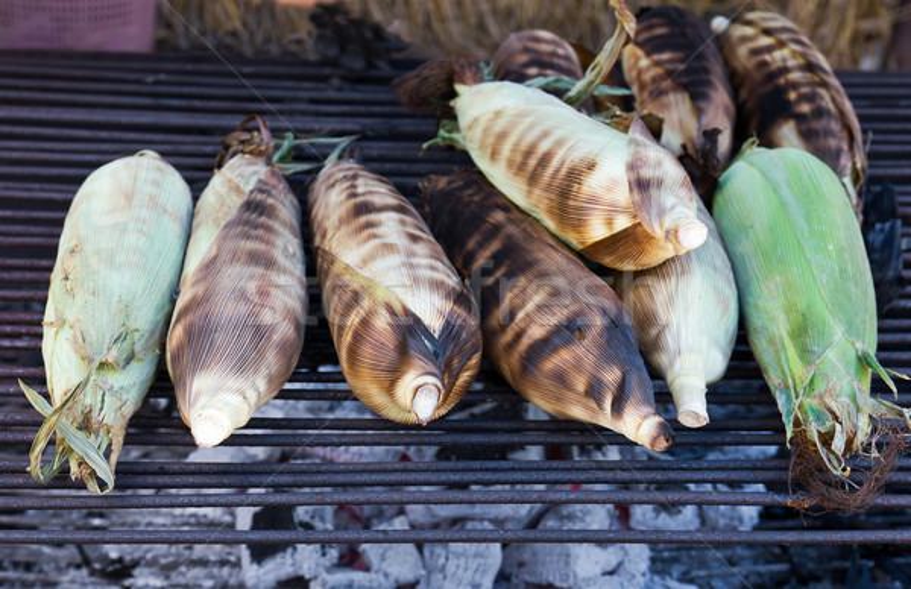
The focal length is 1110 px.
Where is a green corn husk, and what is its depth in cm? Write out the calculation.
Position in the image: (108, 313)
Endpoints: (72, 474), (148, 152)
Size in pixels = √((148 − 72)² + (474 − 152)²) = 331 px
Real size ≈ 19.1 cm
Distance from the camera = focal length × real size / size in pixels = 1110 × 19.1 / 331 = 64.1 cm
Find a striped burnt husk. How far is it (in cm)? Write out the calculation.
Position in the image: (544, 311)
Endpoints: (438, 178), (653, 448)
Size in pixels = √((653 − 438)² + (448 − 178)²) = 345 px
Real size ≈ 19.4 cm
Distance from the camera = focal length × real size / size in pixels = 1110 × 19.4 / 345 = 62.4 cm
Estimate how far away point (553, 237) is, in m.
0.67
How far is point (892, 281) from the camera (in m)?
0.72
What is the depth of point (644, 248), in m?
0.62
